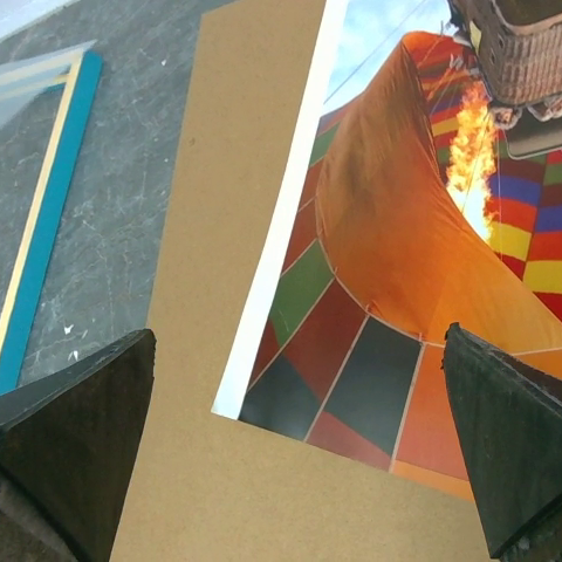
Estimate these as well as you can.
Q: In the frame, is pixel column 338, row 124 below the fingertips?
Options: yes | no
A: no
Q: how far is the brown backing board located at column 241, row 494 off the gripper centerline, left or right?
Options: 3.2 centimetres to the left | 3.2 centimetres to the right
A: 3.2 centimetres to the left
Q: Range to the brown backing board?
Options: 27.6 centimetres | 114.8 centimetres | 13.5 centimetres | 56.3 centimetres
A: 27.6 centimetres
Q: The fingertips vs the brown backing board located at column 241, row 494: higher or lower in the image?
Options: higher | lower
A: higher
